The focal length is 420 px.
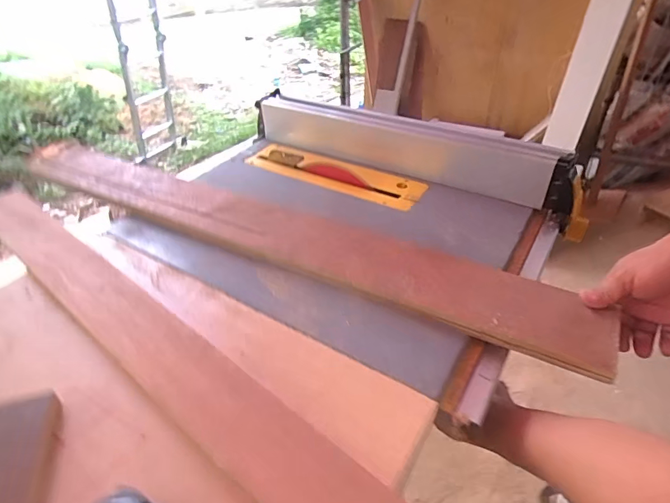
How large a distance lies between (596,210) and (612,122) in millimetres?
485

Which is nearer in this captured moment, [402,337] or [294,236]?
[402,337]

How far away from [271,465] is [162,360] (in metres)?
0.170

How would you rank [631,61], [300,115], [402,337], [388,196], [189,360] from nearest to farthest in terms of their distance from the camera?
1. [189,360]
2. [402,337]
3. [388,196]
4. [300,115]
5. [631,61]

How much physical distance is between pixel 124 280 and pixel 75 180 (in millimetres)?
332

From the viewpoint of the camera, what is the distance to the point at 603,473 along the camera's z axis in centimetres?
33.1

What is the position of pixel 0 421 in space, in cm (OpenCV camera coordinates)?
(-31.1, 15.8, 39.2)

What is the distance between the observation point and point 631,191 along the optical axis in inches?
83.73

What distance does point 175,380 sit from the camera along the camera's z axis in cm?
42.8

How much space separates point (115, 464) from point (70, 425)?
0.066 metres

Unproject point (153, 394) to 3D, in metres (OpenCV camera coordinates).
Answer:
(-0.181, 0.143, 0.421)

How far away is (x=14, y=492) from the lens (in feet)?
1.148

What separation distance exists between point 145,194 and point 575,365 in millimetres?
667

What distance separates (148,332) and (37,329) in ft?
0.464

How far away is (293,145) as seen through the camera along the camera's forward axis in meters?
0.886

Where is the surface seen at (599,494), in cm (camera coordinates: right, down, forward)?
(20.3, 18.7, 32.4)

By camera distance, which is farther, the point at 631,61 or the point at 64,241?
the point at 631,61

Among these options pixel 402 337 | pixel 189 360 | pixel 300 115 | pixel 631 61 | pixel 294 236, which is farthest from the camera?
pixel 631 61

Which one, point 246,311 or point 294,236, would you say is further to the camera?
point 294,236

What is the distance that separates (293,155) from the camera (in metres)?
0.805

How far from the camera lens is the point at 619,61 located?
199.2 cm

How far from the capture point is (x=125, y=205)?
70.5 centimetres

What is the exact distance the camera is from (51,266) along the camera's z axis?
565 millimetres
